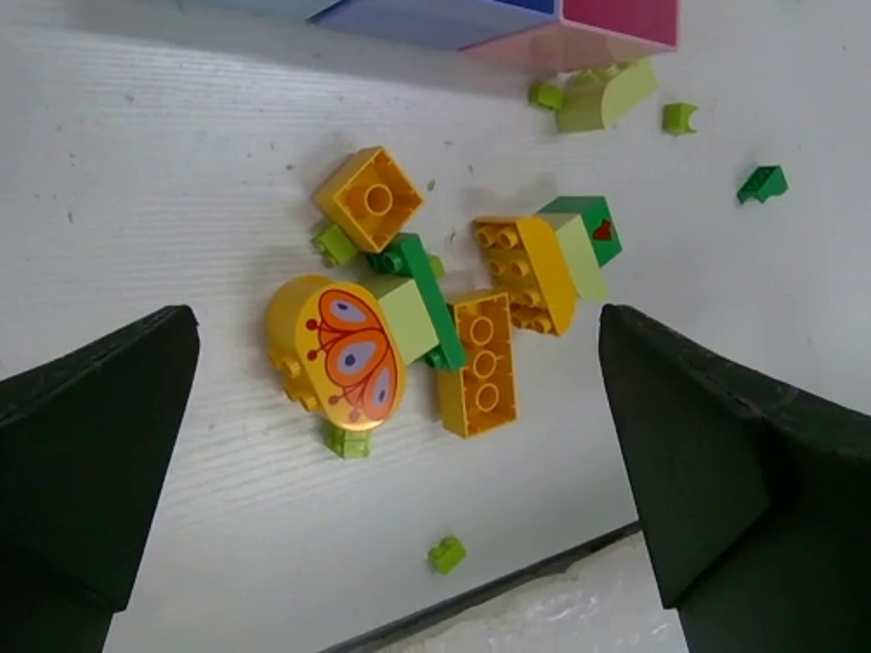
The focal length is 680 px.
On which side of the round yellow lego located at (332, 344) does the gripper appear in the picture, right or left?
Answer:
Right.
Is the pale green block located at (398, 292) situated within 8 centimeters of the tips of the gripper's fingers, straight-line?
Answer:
No.
